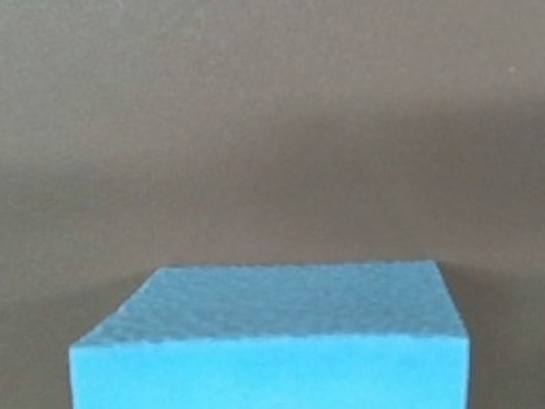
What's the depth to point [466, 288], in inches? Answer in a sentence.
From where the picture was taken, point [466, 288] is about 6.8 inches away.
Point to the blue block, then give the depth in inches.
[271, 378], 4.8 inches
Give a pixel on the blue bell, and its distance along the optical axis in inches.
I can't spot any blue bell.
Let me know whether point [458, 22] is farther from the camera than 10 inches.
No
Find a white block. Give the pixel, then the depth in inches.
I don't see a white block.
